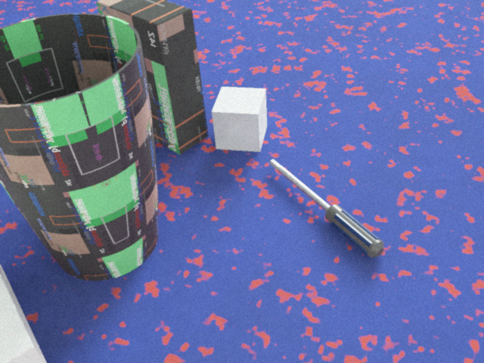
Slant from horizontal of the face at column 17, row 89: 87 degrees
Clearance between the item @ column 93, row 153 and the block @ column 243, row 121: 0.076 m
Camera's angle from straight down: 49 degrees
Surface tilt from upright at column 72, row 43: 2 degrees
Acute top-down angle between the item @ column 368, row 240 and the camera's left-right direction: 56 degrees
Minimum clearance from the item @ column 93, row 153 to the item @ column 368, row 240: 0.091 m
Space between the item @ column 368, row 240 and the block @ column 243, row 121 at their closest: 0.022 m
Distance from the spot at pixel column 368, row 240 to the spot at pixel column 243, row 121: 0.134 m
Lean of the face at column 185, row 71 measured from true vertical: 0 degrees
